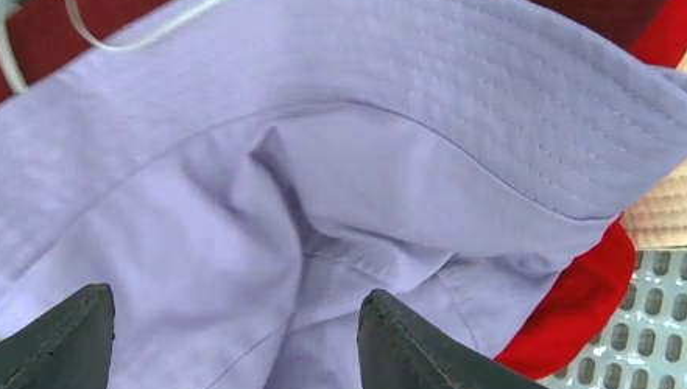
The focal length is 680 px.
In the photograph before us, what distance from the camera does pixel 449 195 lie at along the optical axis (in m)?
0.23

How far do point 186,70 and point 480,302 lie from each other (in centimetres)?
13.9

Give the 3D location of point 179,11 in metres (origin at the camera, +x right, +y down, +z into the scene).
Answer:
(-0.062, -0.070, 0.253)

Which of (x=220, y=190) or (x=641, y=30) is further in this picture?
(x=220, y=190)

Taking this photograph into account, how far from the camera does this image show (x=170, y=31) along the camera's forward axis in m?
0.25

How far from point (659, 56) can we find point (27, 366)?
0.681 ft

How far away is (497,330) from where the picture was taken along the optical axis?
251 millimetres

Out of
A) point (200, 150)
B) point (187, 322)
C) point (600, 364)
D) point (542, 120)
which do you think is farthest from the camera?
point (600, 364)

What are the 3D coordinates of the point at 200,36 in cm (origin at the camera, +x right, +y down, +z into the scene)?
(-5.5, -6.0, 25.3)

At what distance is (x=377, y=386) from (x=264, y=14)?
0.16 metres

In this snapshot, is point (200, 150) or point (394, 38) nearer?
point (394, 38)

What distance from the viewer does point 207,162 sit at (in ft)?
0.83

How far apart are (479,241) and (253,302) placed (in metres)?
0.08

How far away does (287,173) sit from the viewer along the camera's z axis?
0.25 m

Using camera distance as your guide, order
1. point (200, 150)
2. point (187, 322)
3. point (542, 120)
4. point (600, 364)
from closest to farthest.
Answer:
1. point (542, 120)
2. point (187, 322)
3. point (200, 150)
4. point (600, 364)

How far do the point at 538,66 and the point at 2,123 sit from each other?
0.18m

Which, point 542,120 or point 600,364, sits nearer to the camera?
point 542,120

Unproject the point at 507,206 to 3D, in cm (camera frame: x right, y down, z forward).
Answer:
(5.1, 0.4, 22.4)

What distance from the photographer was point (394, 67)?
230 mm

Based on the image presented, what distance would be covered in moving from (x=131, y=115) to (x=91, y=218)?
44 millimetres

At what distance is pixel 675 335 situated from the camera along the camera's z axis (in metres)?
0.27

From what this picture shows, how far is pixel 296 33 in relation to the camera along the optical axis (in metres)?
0.24

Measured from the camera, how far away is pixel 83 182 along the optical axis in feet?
0.77
